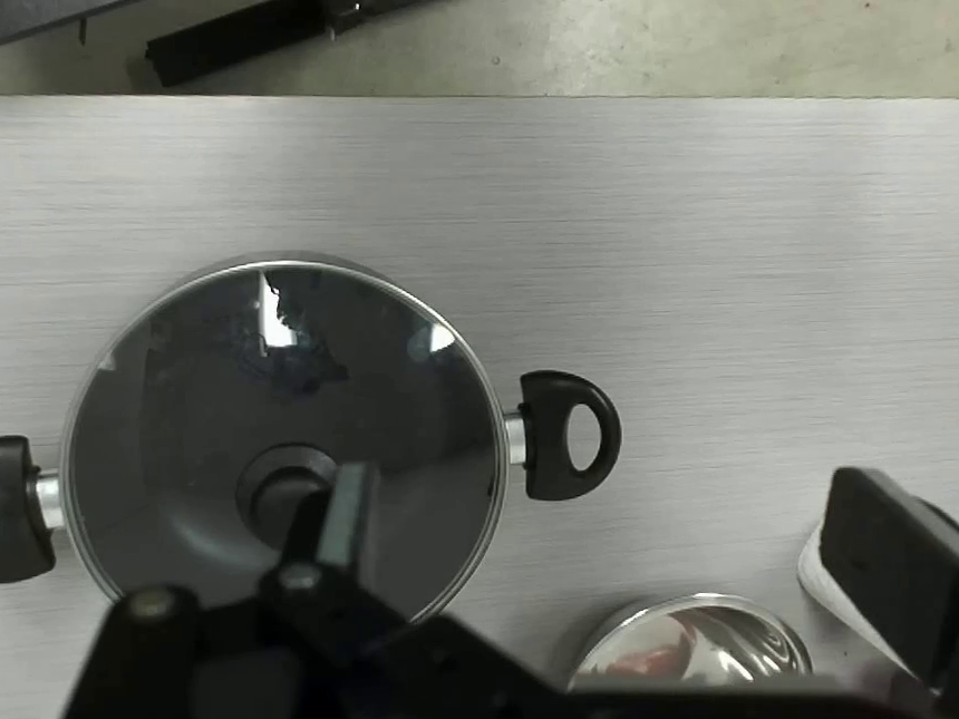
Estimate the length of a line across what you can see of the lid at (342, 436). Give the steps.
Real size ≈ 24.0 cm
Endpoints: (71, 421), (504, 445)
Size in the image = sqrt((504 - 71)^2 + (445 - 421)^2) = 434 px
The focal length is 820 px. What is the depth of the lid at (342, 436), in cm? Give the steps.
Depth = focal length * real size / size in the image = 820 * 24.0 / 434 = 45.3 cm
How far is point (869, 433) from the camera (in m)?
0.653
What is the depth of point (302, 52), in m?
1.318
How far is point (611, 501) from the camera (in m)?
0.632
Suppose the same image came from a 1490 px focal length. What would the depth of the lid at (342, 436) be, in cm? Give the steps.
Depth = focal length * real size / size in the image = 1490 * 24.0 / 434 = 82.4 cm
